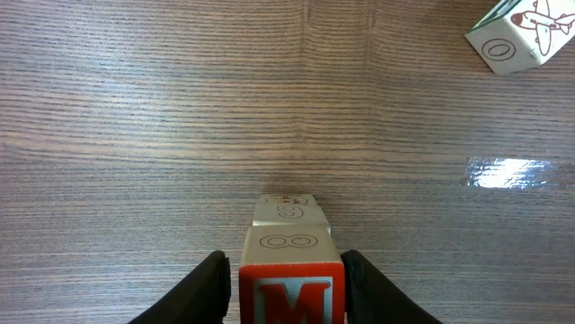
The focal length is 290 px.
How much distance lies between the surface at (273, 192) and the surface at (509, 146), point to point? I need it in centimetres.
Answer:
14.3 cm.
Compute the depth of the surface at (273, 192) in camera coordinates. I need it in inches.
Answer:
6.7 in.
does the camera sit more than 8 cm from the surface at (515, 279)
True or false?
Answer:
True.
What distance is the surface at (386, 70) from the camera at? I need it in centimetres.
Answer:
16.4 cm.
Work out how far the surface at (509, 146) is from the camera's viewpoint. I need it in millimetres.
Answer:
172 mm.
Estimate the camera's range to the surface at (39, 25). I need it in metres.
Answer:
0.154 m.
